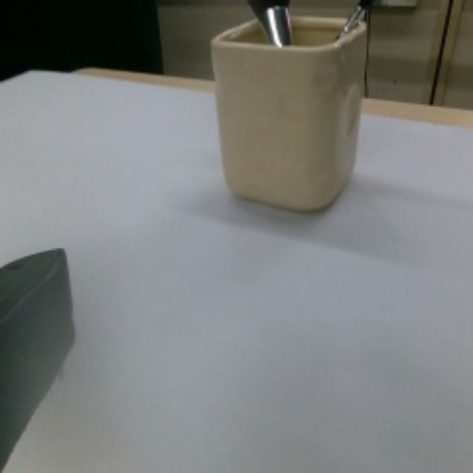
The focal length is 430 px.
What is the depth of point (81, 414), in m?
0.18
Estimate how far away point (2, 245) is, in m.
0.29
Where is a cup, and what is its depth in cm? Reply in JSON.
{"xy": [290, 89], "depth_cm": 24.0}
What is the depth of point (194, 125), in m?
0.43
